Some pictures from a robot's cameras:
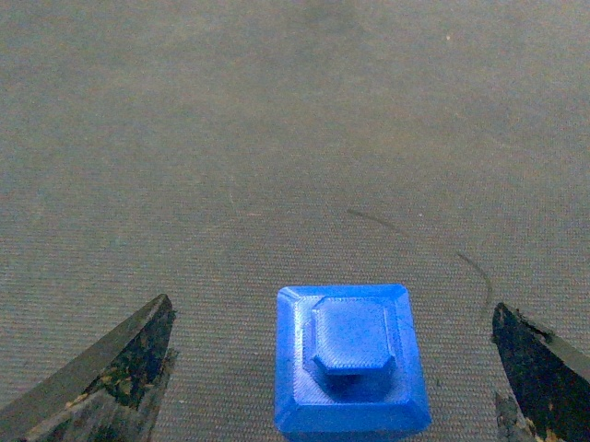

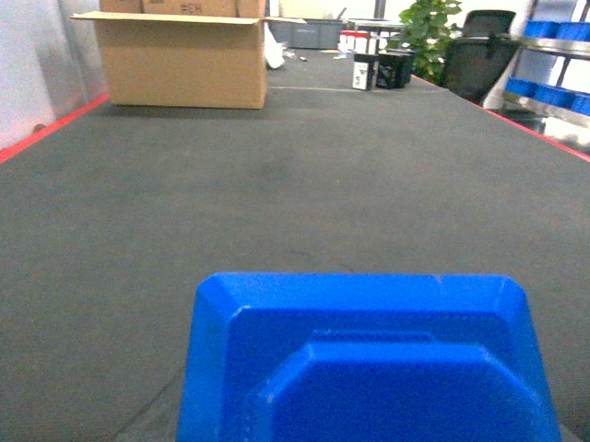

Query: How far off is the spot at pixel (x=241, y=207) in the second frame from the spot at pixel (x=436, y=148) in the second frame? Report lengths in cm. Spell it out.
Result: Fifty-five centimetres
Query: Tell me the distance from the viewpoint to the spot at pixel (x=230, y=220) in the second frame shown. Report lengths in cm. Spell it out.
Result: Fifty-six centimetres
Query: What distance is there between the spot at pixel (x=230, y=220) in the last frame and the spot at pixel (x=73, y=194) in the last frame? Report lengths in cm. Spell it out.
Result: Twenty-eight centimetres
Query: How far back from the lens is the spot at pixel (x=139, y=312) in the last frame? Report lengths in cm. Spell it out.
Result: Forty centimetres
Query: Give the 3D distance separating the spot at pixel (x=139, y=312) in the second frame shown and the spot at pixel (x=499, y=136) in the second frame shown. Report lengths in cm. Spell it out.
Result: One hundred centimetres
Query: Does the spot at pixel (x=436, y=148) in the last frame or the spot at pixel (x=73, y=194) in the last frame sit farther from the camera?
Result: The spot at pixel (x=436, y=148) in the last frame
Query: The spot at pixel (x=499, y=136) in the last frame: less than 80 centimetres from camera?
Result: No
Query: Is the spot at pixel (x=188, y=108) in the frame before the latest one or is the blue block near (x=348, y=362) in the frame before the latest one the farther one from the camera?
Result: The spot at pixel (x=188, y=108) in the frame before the latest one
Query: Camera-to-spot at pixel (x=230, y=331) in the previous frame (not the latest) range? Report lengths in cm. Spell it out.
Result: Twenty centimetres
